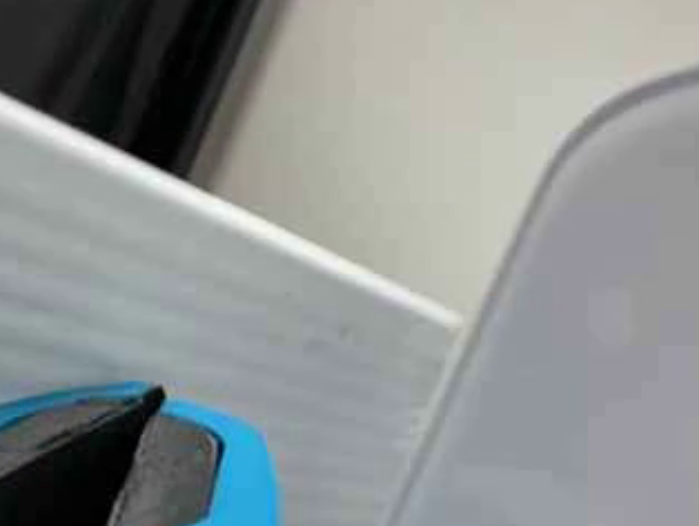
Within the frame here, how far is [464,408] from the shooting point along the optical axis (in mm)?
204

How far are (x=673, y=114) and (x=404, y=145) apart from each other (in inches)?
29.66

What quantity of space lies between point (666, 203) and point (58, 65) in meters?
0.847

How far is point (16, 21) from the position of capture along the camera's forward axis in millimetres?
904

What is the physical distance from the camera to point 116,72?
1025 mm

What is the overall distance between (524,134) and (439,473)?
72.5 cm

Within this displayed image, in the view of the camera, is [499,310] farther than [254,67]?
No

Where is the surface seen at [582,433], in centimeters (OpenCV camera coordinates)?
(4.6, 3.4, 19.4)

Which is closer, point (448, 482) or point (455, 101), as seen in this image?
point (448, 482)

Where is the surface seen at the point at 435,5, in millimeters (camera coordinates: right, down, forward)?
(81, -238, 953)

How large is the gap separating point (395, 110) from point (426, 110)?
31 mm

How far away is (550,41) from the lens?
35.50 inches

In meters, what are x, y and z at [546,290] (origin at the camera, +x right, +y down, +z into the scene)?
(0.040, 0.006, 0.201)

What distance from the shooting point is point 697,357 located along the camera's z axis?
18.8 centimetres

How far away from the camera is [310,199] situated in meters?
0.978

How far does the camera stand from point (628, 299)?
0.195 meters

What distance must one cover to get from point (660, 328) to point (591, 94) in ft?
2.366

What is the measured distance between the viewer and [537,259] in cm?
20.2

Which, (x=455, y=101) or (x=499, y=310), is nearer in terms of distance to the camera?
(x=499, y=310)

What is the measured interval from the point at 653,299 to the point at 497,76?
2.458ft

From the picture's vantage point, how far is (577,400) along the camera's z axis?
0.196 m
